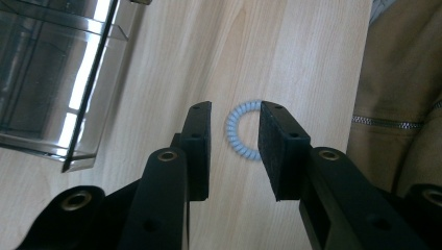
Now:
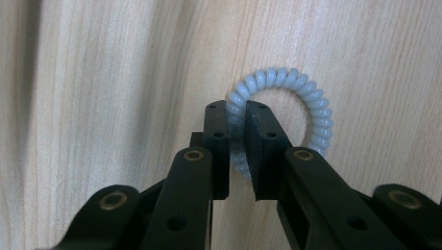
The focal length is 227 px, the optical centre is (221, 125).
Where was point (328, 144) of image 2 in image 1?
hidden
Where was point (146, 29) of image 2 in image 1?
[183, 79]
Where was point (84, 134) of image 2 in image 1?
[143, 133]
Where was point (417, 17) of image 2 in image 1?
[320, 80]
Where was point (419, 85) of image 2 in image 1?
[325, 114]
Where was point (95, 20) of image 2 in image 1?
[157, 73]
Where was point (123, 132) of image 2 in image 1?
[165, 133]
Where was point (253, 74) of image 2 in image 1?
[238, 104]
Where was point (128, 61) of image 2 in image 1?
[172, 95]
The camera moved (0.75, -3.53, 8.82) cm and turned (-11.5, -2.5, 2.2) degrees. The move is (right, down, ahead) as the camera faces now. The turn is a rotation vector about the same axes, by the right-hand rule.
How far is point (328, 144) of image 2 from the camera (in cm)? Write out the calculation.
Match in image 1: hidden, so can't triangulate
Depth ≈ 11.0 cm
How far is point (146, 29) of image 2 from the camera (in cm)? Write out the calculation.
Match in image 1: (183, 79)
Lens distortion: small
With the camera's turn undone = (183, 79) rotated by (11.5, 2.5, -2.2) degrees = (188, 31)
Parallax in x = 188 − 146 = 42 px
Pixels from centre = 188 − 221 = -33 px
Depth = (focal length × move right − pixels from centre × move ahead) ÷ parallax = (227 × 0.75 − (-33) × 8.82) ÷ 42 = (170.25 − (-291.06)) ÷ 42 = 461.31 ÷ 42 = 11.0 cm
